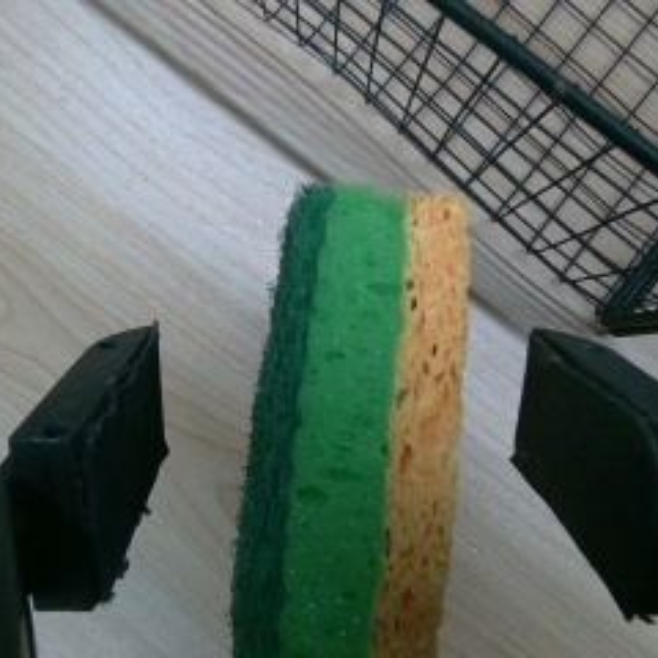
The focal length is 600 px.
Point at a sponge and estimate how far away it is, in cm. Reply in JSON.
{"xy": [349, 489], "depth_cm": 7.5}
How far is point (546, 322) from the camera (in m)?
0.17
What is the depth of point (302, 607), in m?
0.07
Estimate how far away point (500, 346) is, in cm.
17.5
